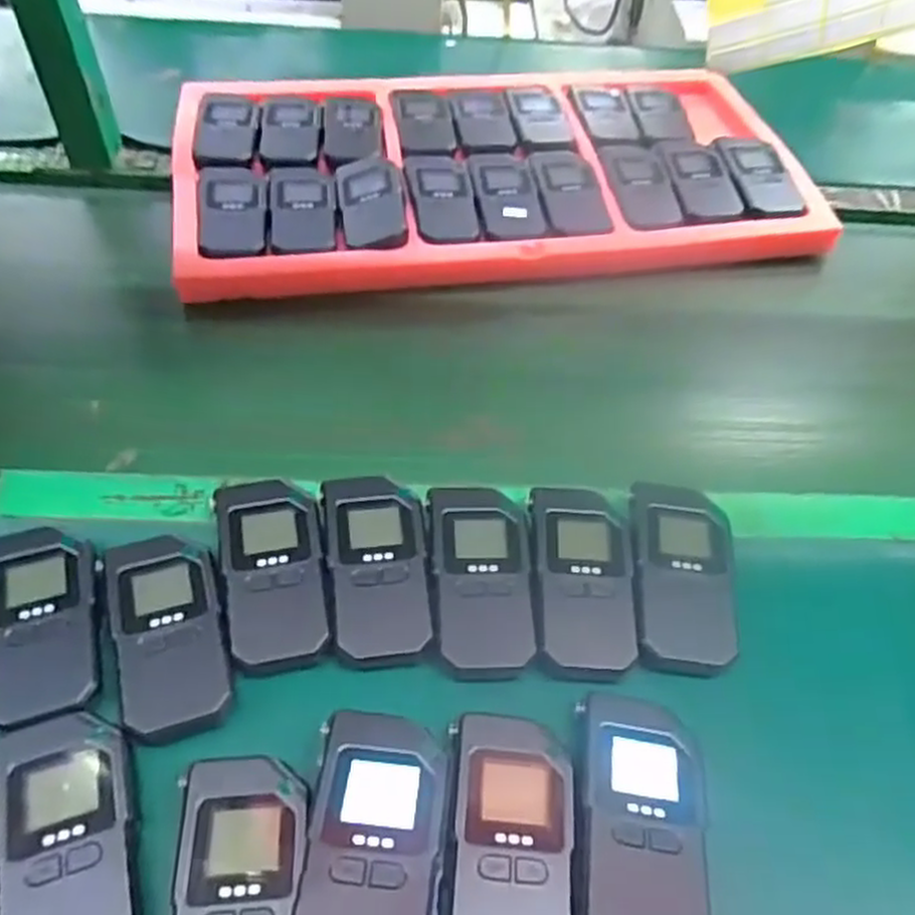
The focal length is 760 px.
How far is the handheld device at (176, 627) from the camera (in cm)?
41.8
